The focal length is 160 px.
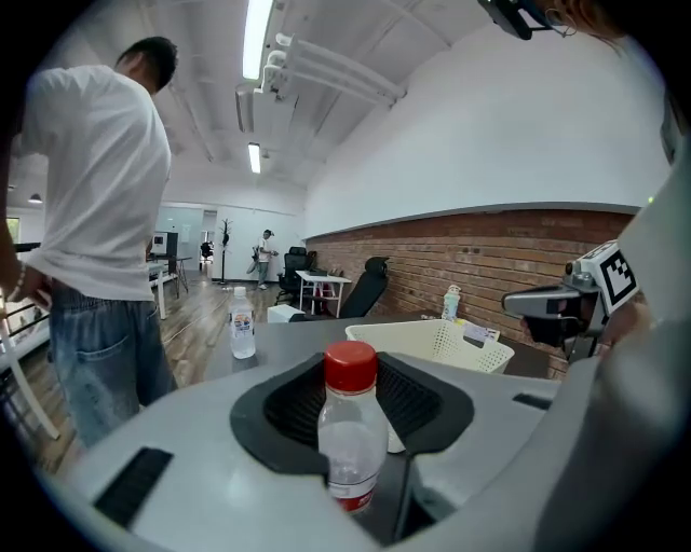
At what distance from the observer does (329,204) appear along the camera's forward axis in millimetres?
2672

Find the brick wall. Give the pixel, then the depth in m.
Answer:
[475, 259], 0.826 m

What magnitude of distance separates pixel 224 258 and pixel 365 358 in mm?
4971

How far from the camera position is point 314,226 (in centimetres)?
340.9

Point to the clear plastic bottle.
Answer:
(351, 431)

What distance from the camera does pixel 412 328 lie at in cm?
44.5

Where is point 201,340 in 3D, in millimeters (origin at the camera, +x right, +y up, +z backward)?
(-1617, -739, -1392)

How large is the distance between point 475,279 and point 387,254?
2.810ft

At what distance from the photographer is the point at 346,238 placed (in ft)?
7.775

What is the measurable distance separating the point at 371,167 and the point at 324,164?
2212 millimetres

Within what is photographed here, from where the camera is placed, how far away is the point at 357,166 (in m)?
1.881

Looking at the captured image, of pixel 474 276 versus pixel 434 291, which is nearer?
pixel 474 276

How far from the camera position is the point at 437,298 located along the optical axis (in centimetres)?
104.7

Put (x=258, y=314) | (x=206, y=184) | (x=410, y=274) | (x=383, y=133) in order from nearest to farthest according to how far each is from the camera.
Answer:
1. (x=410, y=274)
2. (x=383, y=133)
3. (x=258, y=314)
4. (x=206, y=184)

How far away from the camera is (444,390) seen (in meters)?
0.050

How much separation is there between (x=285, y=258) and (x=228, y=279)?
7.575 feet

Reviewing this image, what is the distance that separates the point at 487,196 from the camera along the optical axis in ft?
2.113

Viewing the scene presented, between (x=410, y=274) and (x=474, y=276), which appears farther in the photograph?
(x=410, y=274)

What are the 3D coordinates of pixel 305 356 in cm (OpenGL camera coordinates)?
(-12.5, -24.9, -45.5)
